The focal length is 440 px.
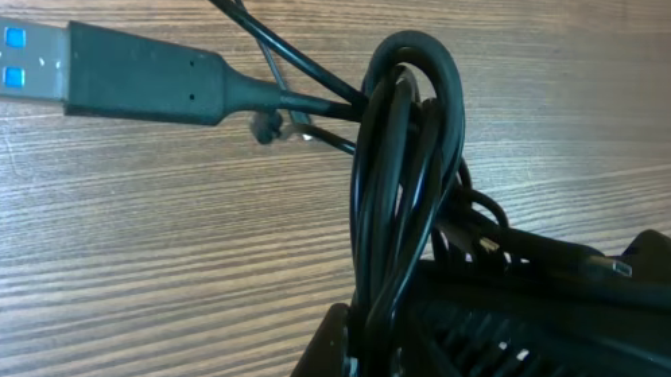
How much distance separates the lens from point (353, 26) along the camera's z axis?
0.284 m

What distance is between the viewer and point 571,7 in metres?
0.335

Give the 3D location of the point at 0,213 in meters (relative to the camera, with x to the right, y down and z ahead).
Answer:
(-0.168, 0.012, 0.234)

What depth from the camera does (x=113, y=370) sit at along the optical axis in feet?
0.819

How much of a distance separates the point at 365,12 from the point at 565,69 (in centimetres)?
17.4

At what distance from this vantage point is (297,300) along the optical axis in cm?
27.7

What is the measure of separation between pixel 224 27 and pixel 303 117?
7.0 cm

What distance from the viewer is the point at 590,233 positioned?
0.344 m

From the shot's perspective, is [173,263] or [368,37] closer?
[173,263]

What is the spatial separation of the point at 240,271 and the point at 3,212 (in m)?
0.122

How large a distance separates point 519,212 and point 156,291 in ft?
0.828

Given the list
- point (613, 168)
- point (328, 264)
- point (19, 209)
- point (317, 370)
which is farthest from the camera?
point (613, 168)

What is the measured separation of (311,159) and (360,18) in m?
0.100

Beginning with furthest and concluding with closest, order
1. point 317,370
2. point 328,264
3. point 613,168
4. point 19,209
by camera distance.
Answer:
1. point 613,168
2. point 328,264
3. point 19,209
4. point 317,370

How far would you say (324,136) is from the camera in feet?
0.919

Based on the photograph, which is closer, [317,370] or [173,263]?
[317,370]

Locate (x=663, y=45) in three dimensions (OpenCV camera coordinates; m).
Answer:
(0.299, -0.131, 0.366)

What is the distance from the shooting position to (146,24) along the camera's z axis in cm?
25.0

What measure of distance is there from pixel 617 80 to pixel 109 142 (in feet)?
1.263

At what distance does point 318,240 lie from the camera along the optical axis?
28.0cm

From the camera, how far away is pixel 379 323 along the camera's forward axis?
0.087 metres

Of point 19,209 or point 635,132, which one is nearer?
point 19,209

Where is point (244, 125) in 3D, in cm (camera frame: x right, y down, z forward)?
(-5.4, -3.8, 26.6)
